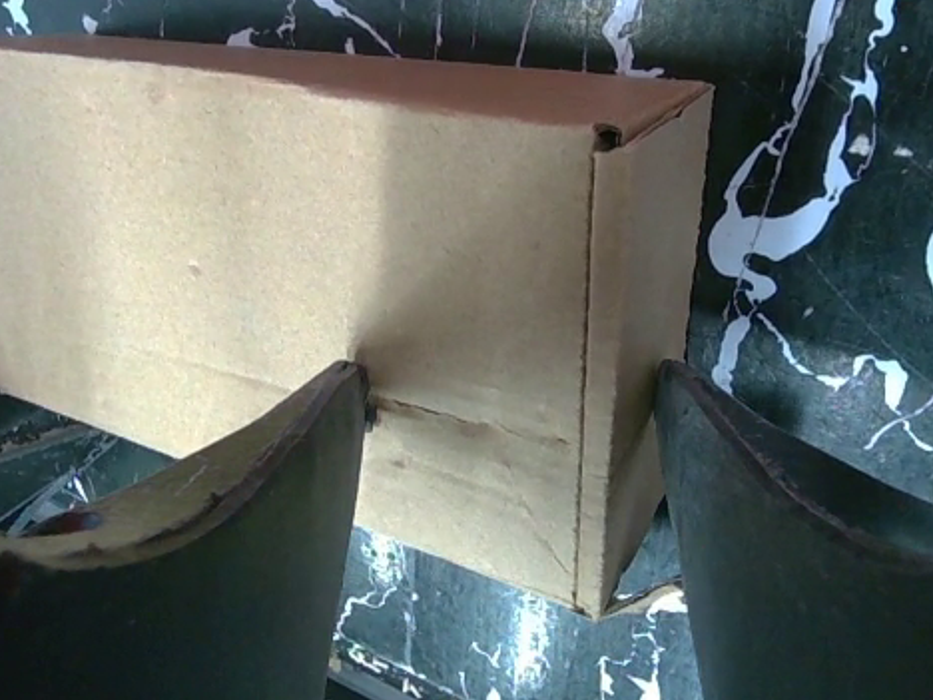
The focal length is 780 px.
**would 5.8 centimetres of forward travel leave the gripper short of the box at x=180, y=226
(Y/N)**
N

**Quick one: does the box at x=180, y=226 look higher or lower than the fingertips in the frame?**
higher

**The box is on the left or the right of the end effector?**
left

